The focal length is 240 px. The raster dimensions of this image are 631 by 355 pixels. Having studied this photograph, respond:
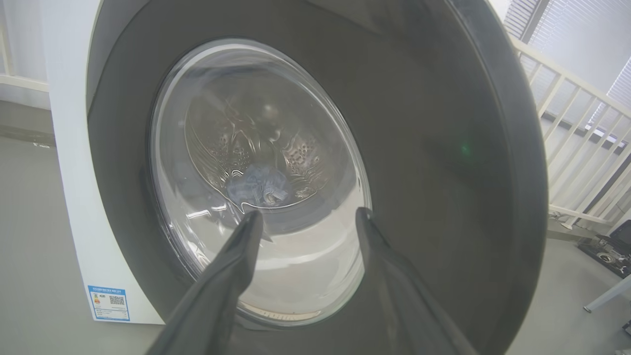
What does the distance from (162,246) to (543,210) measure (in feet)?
1.38

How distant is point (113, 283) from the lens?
44.7cm

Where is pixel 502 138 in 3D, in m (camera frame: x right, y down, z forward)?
(0.090, -0.025, 0.113)

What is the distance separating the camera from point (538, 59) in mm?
1243

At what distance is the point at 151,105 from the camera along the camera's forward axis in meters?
0.28

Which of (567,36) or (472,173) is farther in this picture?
(567,36)

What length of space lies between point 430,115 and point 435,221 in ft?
0.21

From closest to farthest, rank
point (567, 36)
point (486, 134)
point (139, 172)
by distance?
point (486, 134) < point (139, 172) < point (567, 36)

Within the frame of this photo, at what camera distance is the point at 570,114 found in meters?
1.55

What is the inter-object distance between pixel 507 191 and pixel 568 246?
2545 mm

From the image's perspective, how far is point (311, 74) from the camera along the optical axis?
0.547ft

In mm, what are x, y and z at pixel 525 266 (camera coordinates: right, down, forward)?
(112, 41, 125)

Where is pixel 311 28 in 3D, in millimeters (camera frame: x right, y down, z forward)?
(-3, -103, 149)

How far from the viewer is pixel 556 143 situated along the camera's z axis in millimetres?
1677

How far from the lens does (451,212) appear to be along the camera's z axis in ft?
0.45

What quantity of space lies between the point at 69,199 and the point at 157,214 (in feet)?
0.50

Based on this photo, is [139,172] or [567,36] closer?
[139,172]

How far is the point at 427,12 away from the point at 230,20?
14.6 centimetres

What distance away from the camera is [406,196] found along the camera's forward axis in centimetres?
15.3

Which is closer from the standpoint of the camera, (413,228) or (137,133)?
(413,228)

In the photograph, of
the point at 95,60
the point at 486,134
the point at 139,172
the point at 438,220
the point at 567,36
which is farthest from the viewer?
the point at 567,36

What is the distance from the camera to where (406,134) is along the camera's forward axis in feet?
0.46
